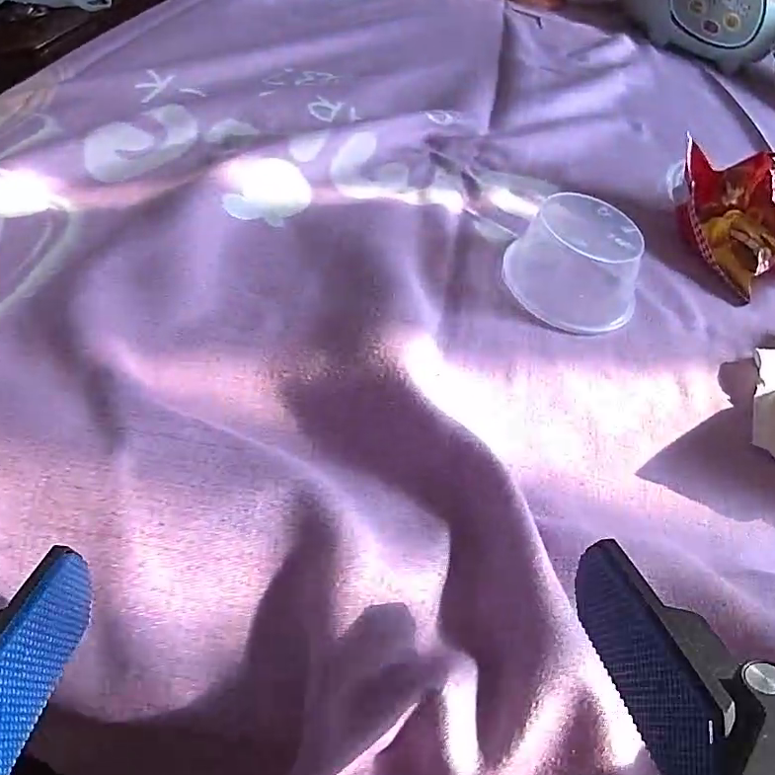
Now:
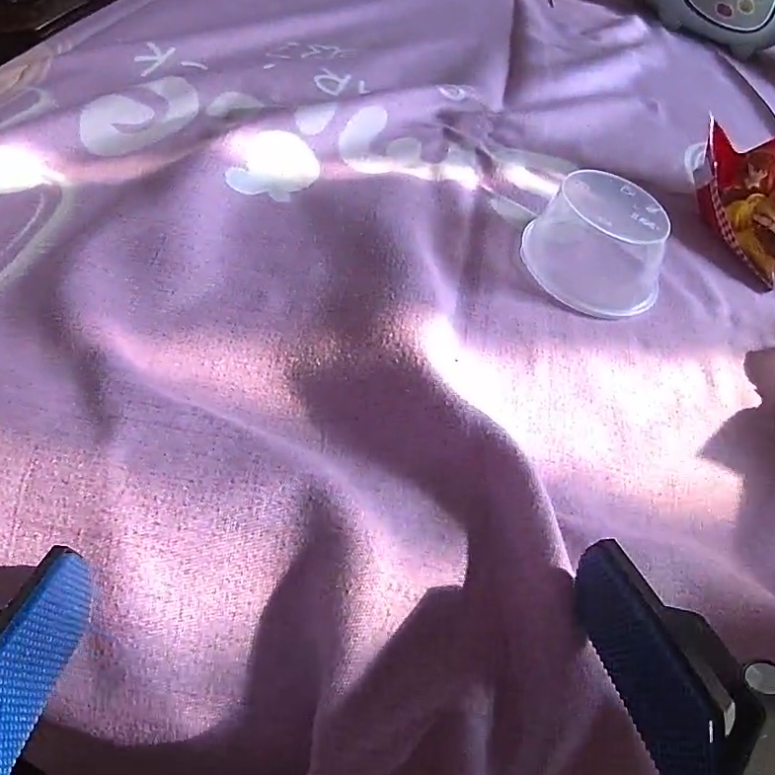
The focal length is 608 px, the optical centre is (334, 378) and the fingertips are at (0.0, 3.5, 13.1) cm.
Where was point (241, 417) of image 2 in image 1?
[239, 428]
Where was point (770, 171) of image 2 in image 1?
[747, 188]
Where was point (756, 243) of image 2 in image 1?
[733, 258]
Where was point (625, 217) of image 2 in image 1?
[602, 238]
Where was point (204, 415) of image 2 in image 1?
[205, 427]
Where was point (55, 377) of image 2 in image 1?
[67, 392]
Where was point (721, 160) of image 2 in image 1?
[699, 178]
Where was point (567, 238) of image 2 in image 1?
[547, 259]
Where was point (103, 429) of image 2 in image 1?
[112, 440]
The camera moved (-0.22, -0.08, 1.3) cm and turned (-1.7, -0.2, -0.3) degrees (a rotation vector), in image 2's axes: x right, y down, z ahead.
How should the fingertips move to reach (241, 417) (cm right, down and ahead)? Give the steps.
Match in image 1: (239, 428)
Lens distortion: small
Corrected for the turn = (239, 428) rotated by (1.7, 0.2, 0.3) degrees = (241, 409)
Disparity in y = 409 - 417 = -8 px, too small to triangulate
Estimated depth ≈ 15.3 cm
Right of the camera = (x - centre x) × depth / focal length = (241 - 334) × 15.3 / 608 = -2.3 cm
Down from the camera = (y - centre y) × depth / focal length = (417 - 378) × 15.3 / 608 = 1.0 cm
From the fingertips = (right, down, depth) - fingertips = (-2.3, 1.0, 15.3) - (0.0, 3.5, 13.1) = (-2.3, -2.5, 2.2) cm
Between the fingers? no
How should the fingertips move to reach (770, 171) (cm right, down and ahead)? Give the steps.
Match in image 1: (747, 188)
Lens distortion: too large to triangulate
Estimated depth ≈ 21.8 cm
Right of the camera ≈ 20.4 cm
Down from the camera ≈ -9.7 cm
From the fingertips = (right, down, depth) - fingertips = (20.4, -9.7, 21.8) - (0.0, 3.5, 13.1) = (20.4, -13.2, 8.7) cm
Between the fingers? no
